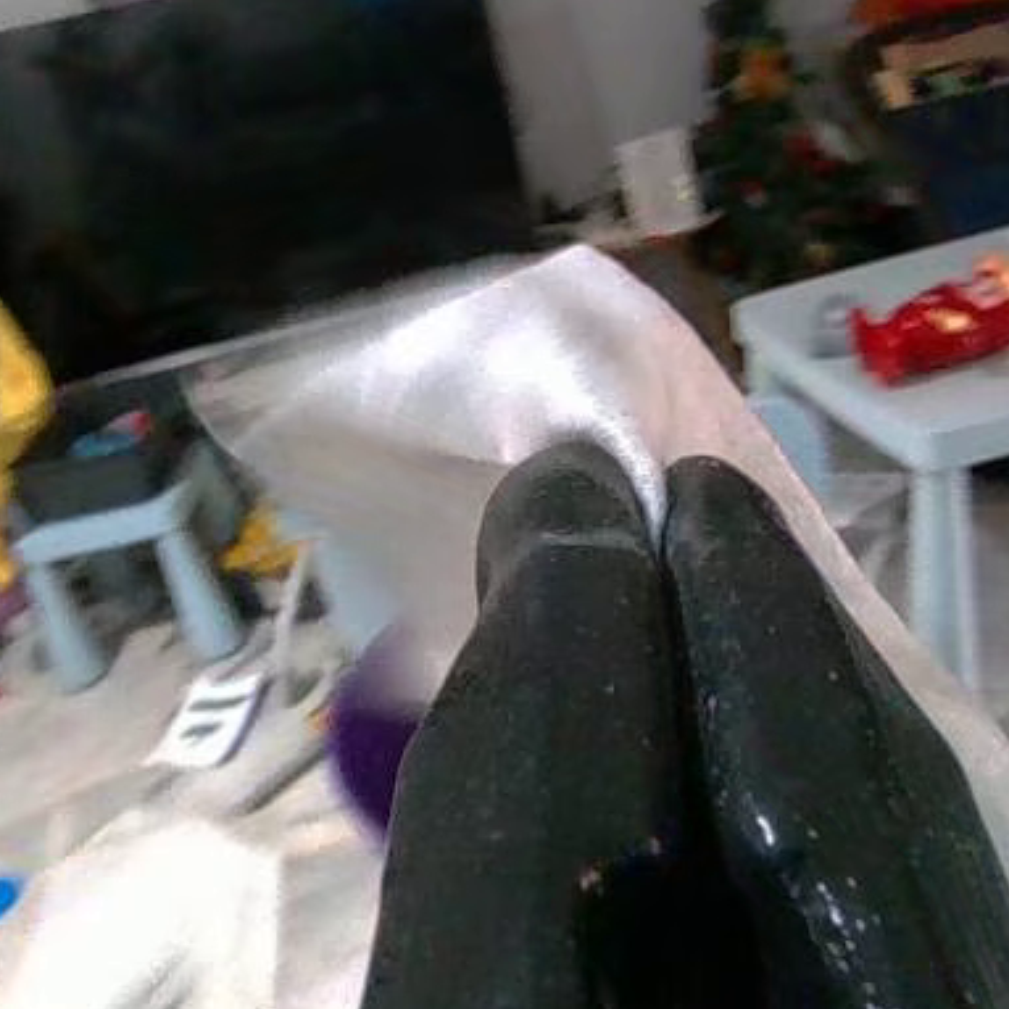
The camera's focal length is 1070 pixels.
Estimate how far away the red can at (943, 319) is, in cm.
108.3
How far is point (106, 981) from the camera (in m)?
1.139
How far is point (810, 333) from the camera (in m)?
1.231
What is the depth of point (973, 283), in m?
1.081
